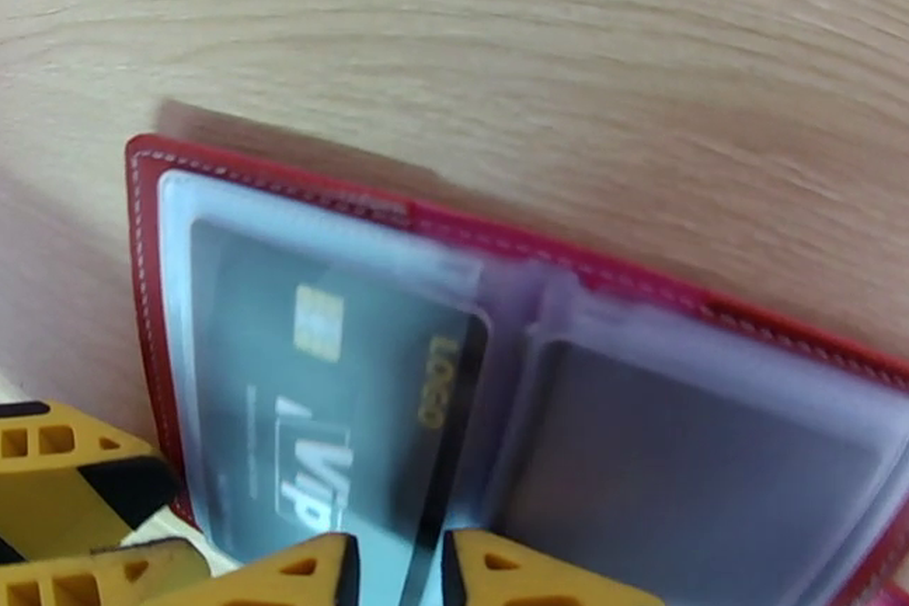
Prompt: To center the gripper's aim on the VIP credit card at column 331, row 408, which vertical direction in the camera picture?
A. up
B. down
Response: A

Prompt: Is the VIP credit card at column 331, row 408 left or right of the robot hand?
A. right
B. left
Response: B

